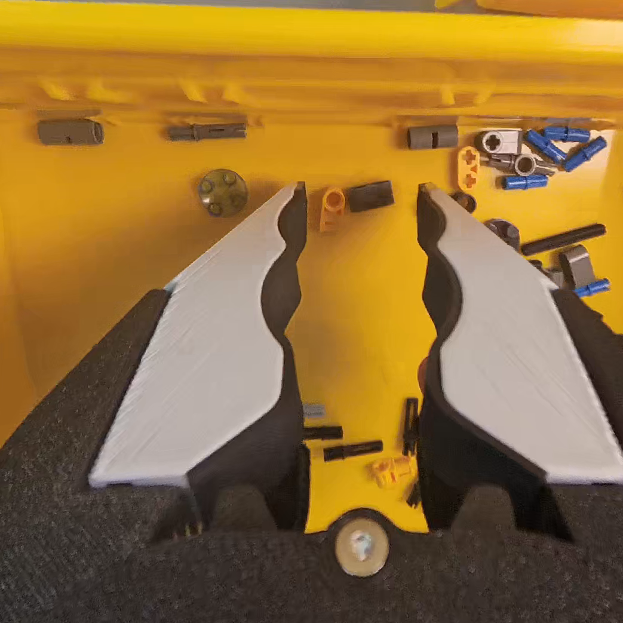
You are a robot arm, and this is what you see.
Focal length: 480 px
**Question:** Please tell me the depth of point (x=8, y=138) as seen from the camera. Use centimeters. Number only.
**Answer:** 15.6

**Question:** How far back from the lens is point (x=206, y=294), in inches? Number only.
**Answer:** 3.8

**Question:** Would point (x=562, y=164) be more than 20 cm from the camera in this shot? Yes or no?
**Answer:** no

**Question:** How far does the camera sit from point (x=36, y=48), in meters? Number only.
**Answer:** 0.060

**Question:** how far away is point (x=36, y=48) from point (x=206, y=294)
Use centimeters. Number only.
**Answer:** 4.8

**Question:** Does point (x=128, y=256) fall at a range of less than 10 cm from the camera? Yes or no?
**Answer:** no

